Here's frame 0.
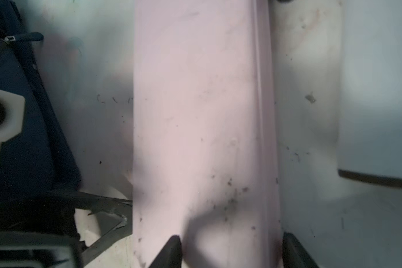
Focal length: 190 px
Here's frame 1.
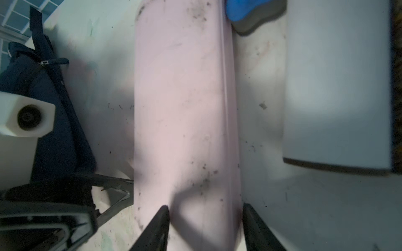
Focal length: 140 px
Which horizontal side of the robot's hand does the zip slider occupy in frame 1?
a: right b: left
b
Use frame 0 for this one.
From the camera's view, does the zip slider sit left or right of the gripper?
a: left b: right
a
